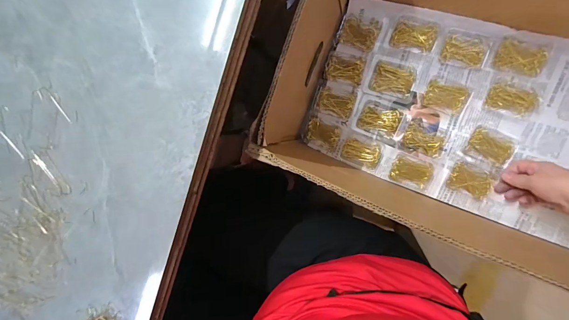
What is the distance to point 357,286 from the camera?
1.233ft

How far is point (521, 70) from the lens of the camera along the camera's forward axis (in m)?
0.492

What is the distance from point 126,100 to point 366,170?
443mm

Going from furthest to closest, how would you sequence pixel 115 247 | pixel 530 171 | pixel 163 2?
pixel 530 171 → pixel 115 247 → pixel 163 2

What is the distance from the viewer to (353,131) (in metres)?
0.587

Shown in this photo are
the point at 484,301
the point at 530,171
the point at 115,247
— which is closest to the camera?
the point at 115,247

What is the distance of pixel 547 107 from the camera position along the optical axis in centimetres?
49.4

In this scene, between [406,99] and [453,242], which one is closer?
[453,242]

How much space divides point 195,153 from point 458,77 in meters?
0.496

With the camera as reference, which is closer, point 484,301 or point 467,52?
point 467,52

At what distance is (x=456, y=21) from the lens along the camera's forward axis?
1.654 feet

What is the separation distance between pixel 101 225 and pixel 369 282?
34.8 cm

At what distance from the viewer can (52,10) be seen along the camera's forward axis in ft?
1.068

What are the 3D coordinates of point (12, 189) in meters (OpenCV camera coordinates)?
(-0.358, 0.038, 0.373)

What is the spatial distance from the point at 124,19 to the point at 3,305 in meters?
0.442

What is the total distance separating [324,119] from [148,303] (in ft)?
1.465

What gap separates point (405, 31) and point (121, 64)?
480mm

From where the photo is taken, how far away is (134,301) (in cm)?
34.4

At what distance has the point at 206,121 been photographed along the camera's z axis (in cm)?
29.6

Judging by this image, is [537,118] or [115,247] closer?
[115,247]

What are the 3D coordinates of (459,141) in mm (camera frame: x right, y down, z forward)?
(330, -36, 534)

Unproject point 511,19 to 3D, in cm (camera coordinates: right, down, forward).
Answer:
(37.9, -23.4, 47.3)

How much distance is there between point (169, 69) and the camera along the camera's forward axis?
0.993 ft
